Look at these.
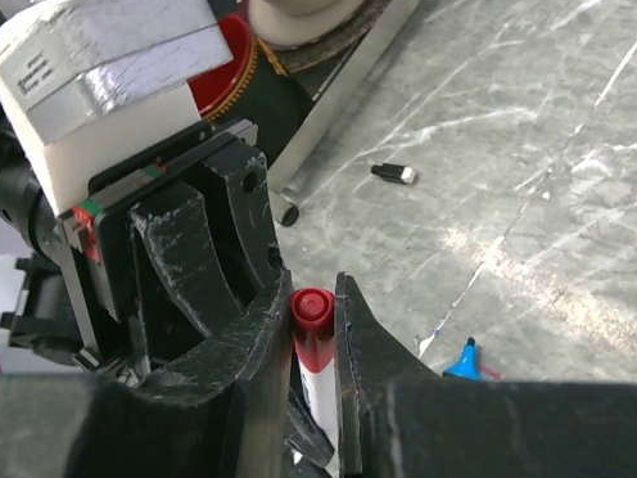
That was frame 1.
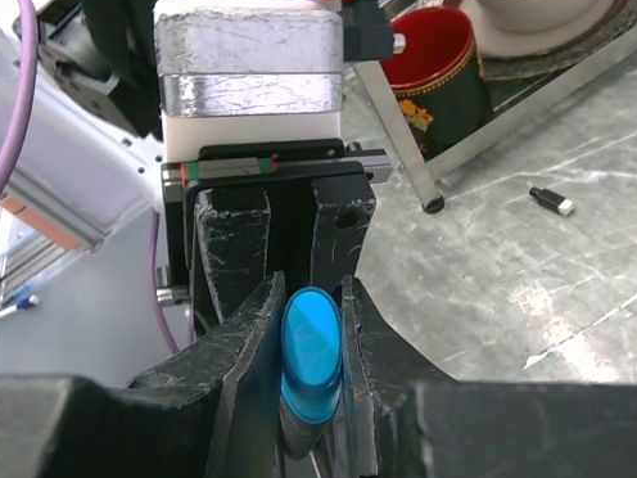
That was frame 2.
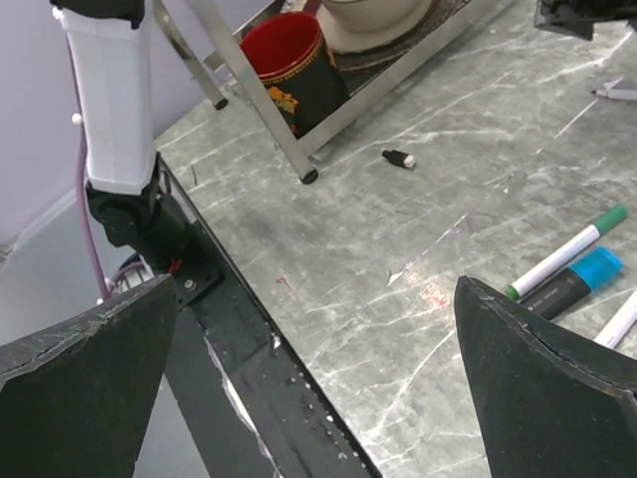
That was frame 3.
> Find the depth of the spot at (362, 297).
487 millimeters or so.
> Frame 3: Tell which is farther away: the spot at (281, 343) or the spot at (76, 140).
Farther: the spot at (76, 140)
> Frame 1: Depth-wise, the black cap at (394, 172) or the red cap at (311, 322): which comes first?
It looks like the red cap is nearer.
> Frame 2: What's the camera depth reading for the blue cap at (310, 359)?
Close to 119 millimeters.
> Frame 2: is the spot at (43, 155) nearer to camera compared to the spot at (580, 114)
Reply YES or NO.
NO.
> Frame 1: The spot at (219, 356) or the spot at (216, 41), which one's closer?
The spot at (219, 356), by the look of it.
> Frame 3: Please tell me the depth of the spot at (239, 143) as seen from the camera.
Close to 714 millimeters.
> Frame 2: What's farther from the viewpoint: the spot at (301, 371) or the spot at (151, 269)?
My answer is the spot at (151, 269).
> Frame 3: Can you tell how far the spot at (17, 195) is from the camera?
The camera is 796 millimeters from the spot at (17, 195).
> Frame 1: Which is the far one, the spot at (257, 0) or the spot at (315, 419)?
I'd go with the spot at (257, 0).
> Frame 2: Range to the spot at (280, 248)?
Somewhere near 187 millimeters.
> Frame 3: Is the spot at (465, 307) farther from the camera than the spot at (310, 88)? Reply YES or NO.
NO.
